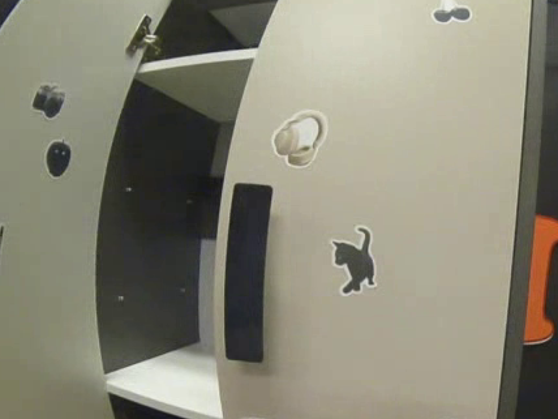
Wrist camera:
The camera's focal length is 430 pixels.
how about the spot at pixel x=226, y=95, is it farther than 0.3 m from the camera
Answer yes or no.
yes
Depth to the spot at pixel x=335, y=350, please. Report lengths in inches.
Around 13.1 in.
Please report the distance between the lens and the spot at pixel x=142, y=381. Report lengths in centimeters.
Maybe 50.5 cm.
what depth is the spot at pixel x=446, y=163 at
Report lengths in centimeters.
Maybe 34.0 cm.
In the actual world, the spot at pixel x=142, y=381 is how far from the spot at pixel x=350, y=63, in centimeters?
Somewhere around 48.9 cm.
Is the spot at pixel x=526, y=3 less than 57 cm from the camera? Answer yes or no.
yes
